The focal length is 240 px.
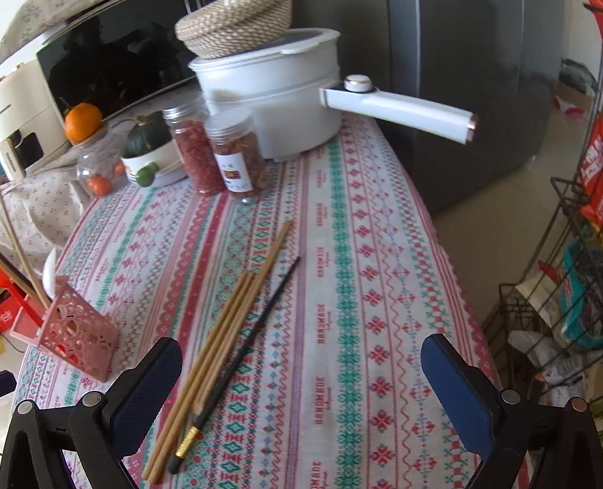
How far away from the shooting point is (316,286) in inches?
10.91

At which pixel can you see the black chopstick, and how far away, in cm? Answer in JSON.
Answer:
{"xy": [235, 364], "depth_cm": 22.9}

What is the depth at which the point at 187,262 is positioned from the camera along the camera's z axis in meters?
0.325

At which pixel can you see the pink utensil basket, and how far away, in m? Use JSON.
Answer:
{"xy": [76, 334], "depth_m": 0.198}

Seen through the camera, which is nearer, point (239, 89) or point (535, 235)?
point (239, 89)

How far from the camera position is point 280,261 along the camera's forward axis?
30.6 cm

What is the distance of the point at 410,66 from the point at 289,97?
24.1cm

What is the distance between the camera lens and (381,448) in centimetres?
16.3

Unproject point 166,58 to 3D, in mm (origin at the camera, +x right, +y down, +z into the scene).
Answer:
(-291, -405, 455)

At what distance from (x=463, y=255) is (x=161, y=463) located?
2.416ft

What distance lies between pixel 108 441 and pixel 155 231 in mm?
371

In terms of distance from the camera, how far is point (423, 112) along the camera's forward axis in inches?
11.60

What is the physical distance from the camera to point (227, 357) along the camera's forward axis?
0.235 m

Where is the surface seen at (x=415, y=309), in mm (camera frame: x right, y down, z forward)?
(106, 60, 240)

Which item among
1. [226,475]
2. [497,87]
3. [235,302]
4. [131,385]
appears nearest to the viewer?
[131,385]

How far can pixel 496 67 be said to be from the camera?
0.454 metres

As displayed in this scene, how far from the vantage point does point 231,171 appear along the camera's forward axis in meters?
0.335

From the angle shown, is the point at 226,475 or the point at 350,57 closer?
the point at 226,475

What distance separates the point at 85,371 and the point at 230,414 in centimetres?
16.1
